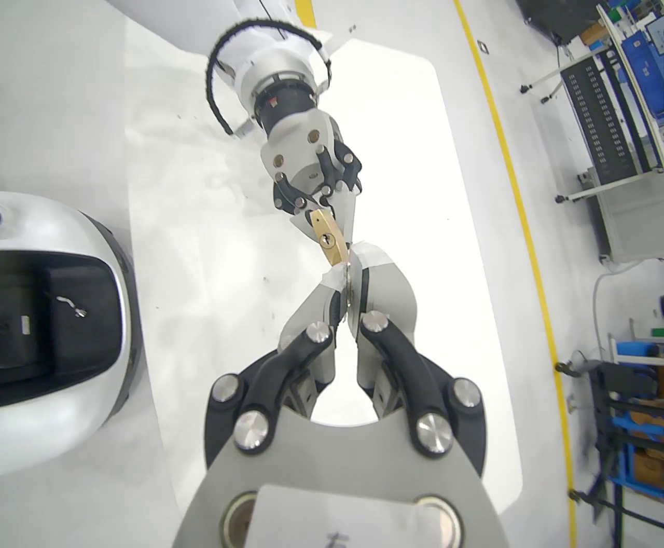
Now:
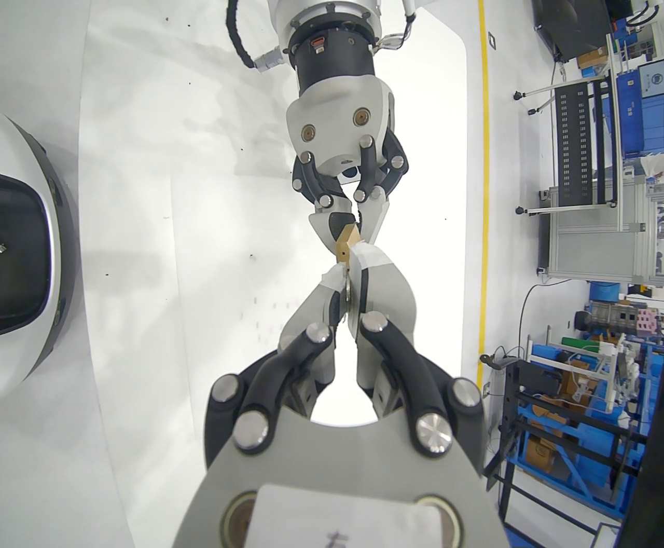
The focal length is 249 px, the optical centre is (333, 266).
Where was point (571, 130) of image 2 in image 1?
[590, 106]
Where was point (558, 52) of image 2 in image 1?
[557, 36]
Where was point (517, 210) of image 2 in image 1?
[557, 200]
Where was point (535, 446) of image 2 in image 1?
[642, 460]
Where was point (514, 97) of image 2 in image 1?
[521, 91]
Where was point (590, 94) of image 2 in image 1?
[600, 67]
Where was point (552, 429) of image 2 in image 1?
[658, 436]
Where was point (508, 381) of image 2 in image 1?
[595, 389]
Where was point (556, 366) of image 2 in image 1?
[649, 362]
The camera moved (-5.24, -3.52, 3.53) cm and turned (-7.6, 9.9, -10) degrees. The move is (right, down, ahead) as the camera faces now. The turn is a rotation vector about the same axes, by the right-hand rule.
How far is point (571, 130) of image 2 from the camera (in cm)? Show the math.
Same point in image 1: (590, 106)
Lens distortion: too large to triangulate
Depth by eye ≈ 201.4 cm
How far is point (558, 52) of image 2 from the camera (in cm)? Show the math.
Same point in image 1: (557, 36)
Lens distortion: too large to triangulate
Depth by eye ≈ 330.7 cm
